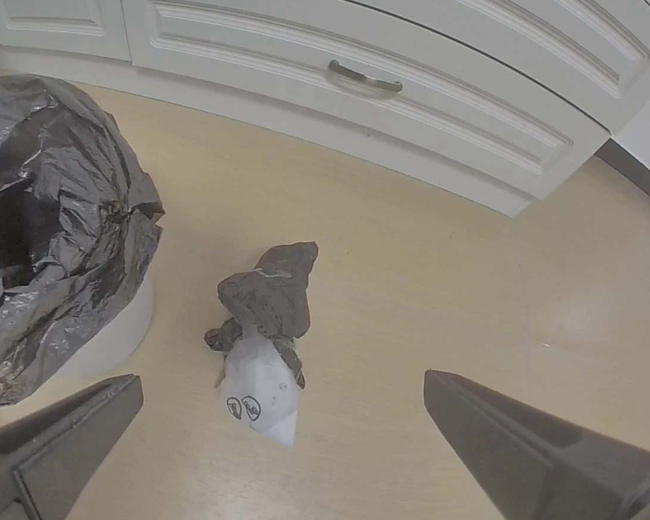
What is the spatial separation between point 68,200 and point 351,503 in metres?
0.406

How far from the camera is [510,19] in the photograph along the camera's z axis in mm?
283

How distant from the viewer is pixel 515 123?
0.412m

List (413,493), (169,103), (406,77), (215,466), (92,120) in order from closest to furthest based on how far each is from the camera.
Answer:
1. (92,120)
2. (215,466)
3. (413,493)
4. (406,77)
5. (169,103)

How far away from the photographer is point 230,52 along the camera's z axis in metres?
0.386

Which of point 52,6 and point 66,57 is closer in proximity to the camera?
point 52,6

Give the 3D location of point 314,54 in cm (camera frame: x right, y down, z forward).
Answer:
(-0.7, -28.6, 37.5)

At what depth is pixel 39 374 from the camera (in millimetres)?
114

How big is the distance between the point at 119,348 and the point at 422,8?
0.535 metres

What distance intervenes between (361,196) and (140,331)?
0.393 meters

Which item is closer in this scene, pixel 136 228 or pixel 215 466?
pixel 136 228

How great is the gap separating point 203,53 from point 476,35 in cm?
39.6

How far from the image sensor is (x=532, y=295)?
533 millimetres

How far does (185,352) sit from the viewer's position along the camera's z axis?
1.105ft

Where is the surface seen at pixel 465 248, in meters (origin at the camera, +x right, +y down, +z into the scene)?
(0.250, -0.016, 0.530)

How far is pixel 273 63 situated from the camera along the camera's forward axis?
39.8 centimetres

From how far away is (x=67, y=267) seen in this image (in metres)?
0.121

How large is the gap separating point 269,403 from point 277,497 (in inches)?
5.44

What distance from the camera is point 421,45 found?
34.1 centimetres

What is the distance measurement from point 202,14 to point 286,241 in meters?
0.359

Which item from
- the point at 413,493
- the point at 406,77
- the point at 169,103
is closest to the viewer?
the point at 413,493

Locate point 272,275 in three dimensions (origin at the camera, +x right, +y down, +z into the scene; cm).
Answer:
(-5.0, 1.5, 29.3)

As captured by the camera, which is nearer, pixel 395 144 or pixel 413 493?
pixel 413 493
